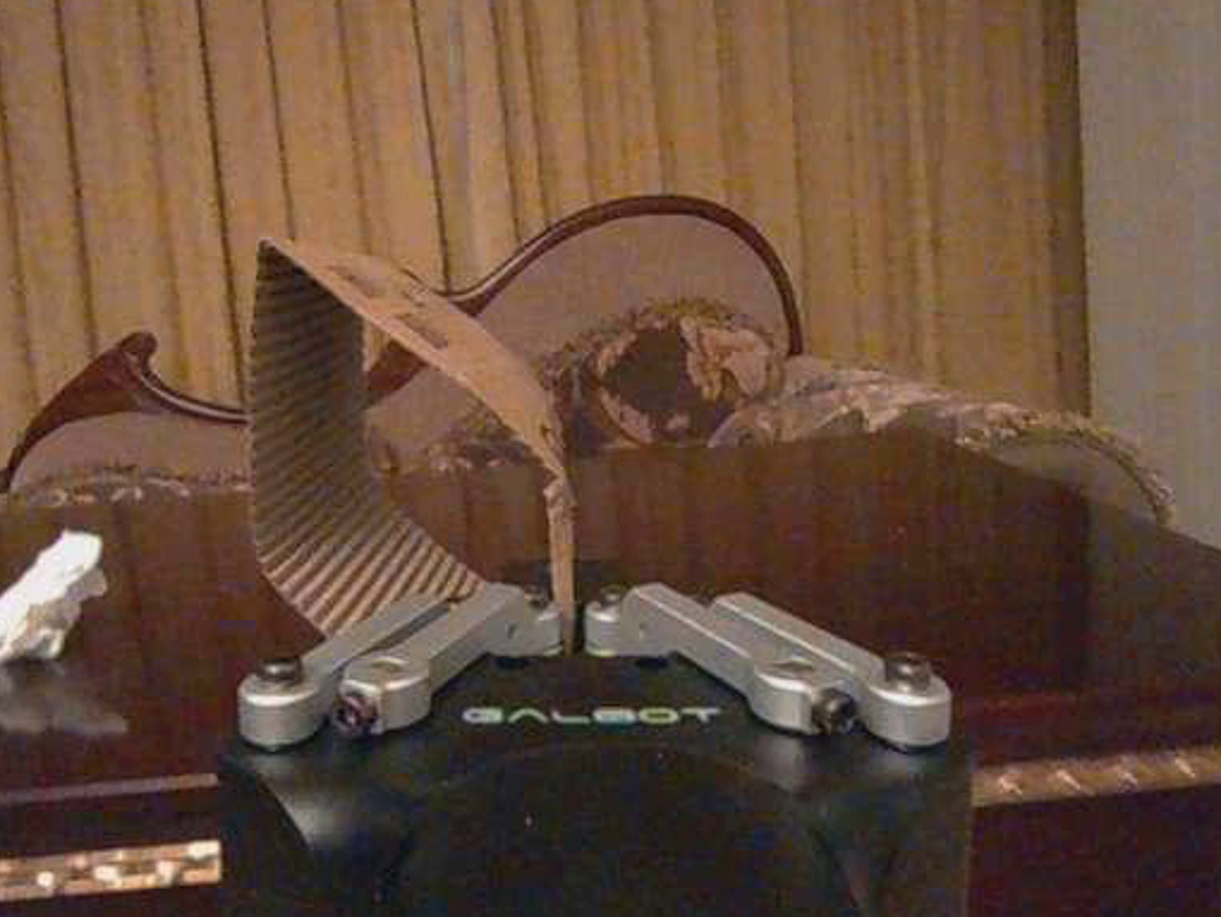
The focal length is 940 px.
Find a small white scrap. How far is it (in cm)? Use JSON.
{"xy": [39, 594], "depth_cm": 44.2}
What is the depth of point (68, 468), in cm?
174.1
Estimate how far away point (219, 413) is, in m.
1.954
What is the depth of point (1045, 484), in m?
0.585
